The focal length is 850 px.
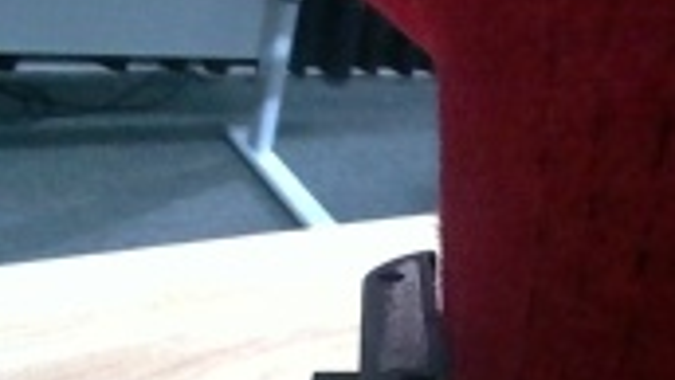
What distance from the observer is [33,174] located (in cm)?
164.1

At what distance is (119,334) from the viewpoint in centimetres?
45.0

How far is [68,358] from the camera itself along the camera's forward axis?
42.5cm

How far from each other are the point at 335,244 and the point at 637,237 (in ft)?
1.741

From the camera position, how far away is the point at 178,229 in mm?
1585

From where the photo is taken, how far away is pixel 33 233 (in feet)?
4.833

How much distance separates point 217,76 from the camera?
229.4 centimetres

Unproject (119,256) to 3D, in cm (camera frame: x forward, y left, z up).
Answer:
(51.6, 13.0, -4.1)

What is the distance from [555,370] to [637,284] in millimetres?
12

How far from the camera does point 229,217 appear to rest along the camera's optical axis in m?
1.664

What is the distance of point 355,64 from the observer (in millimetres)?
2440

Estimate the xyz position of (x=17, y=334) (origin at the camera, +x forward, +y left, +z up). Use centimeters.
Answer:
(43.3, 16.2, -7.4)

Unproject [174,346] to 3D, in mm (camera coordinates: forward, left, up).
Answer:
(451, 86, -84)

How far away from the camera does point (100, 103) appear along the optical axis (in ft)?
6.512

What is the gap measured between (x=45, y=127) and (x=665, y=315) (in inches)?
74.04
